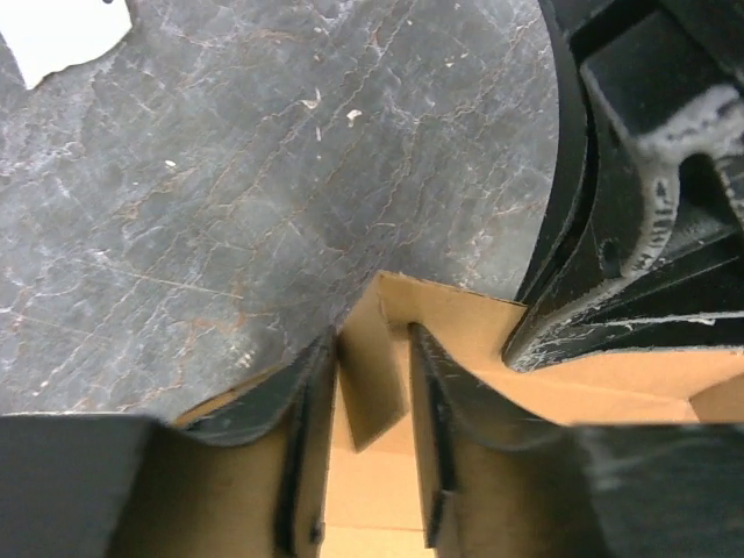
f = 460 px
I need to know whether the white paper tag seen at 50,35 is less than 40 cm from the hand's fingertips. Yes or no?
Yes.
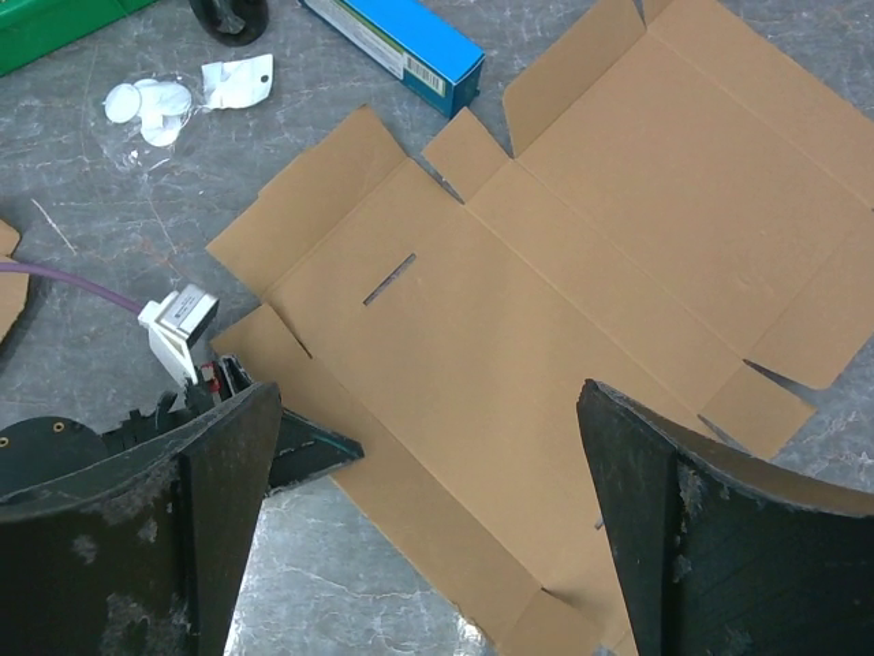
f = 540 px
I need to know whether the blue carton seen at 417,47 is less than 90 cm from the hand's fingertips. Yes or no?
Yes.
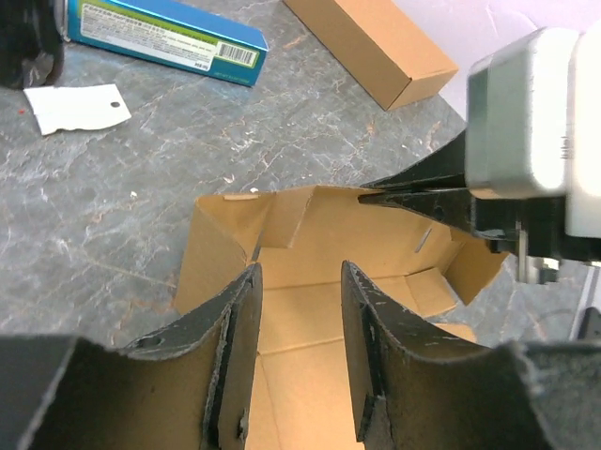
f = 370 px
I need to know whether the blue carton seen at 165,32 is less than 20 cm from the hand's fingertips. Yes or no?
No.
